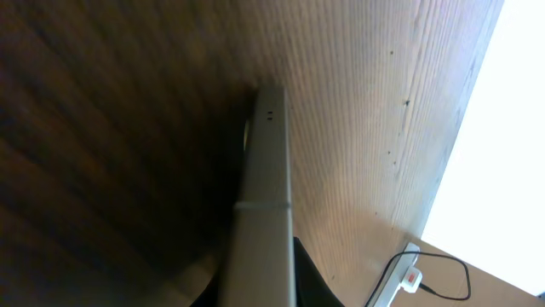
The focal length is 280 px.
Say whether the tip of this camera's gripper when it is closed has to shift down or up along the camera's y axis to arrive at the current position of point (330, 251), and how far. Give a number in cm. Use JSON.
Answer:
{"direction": "down", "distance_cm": 4.0}

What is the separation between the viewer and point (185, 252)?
0.086 metres

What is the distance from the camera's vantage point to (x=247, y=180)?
6.7 centimetres

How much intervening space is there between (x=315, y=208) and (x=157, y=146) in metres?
0.106

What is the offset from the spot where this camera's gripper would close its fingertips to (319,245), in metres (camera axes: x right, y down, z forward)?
(0.031, 0.026, 0.087)

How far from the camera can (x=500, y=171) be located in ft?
2.075

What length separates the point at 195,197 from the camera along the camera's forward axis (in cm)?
8.0

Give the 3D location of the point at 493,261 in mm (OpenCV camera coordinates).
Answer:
(732, 360, 916)

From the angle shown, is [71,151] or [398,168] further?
[398,168]

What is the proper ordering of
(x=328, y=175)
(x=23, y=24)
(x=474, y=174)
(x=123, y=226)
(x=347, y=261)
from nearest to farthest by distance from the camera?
(x=23, y=24)
(x=123, y=226)
(x=328, y=175)
(x=347, y=261)
(x=474, y=174)

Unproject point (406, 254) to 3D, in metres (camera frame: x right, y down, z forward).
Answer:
(0.326, 0.249, 0.679)

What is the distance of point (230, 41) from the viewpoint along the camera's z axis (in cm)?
6.9

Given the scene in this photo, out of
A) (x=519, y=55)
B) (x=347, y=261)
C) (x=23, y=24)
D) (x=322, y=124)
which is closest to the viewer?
(x=23, y=24)

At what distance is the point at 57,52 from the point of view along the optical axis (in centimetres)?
4.5

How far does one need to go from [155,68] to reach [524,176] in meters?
0.790

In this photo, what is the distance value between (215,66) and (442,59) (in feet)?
0.820

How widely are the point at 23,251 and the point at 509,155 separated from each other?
0.764 meters

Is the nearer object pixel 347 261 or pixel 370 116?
pixel 370 116

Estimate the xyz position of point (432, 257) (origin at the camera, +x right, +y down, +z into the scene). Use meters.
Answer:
(0.604, 0.400, 1.053)

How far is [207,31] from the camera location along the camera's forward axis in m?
0.064

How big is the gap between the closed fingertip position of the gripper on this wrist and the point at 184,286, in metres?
0.031

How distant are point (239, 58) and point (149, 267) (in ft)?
0.206

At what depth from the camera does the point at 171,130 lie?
0.217 ft

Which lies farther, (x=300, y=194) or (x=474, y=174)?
(x=474, y=174)

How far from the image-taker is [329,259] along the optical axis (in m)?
0.214

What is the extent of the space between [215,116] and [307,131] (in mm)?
49

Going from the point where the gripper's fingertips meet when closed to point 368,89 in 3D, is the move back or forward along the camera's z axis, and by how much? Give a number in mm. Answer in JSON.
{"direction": "forward", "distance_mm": 49}
